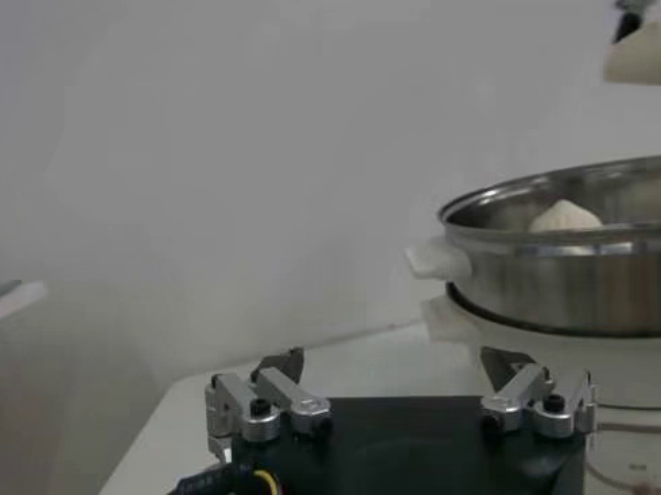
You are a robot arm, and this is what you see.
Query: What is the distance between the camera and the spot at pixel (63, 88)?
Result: Approx. 0.640 m
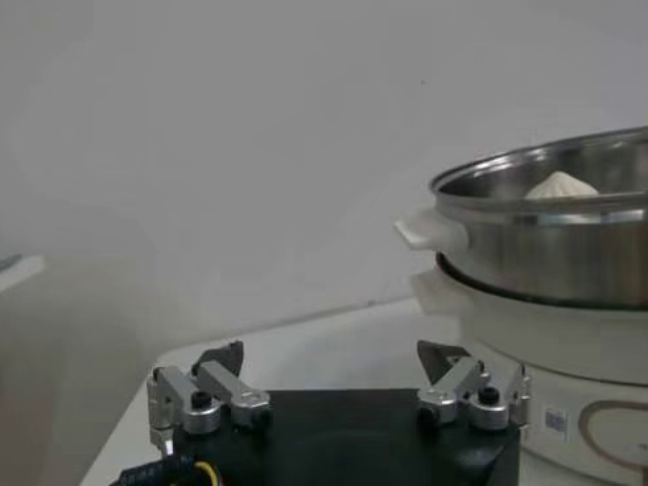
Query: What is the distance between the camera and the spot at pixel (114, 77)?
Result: Approx. 0.609 m
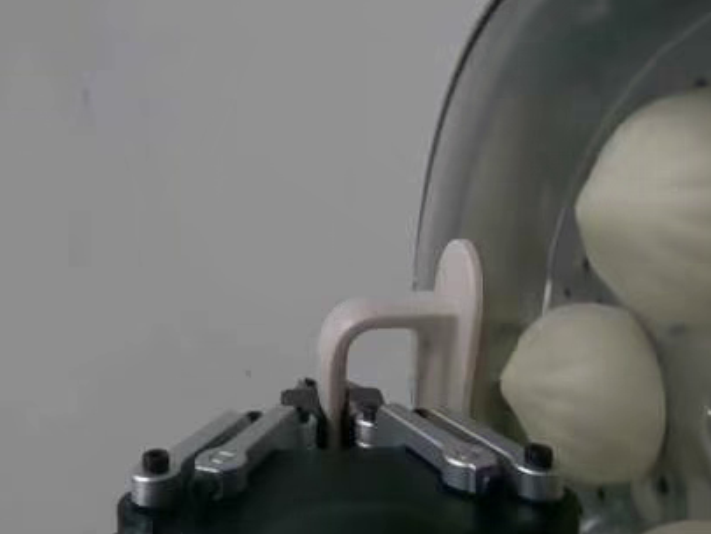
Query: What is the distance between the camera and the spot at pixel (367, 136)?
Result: Approx. 0.486 m
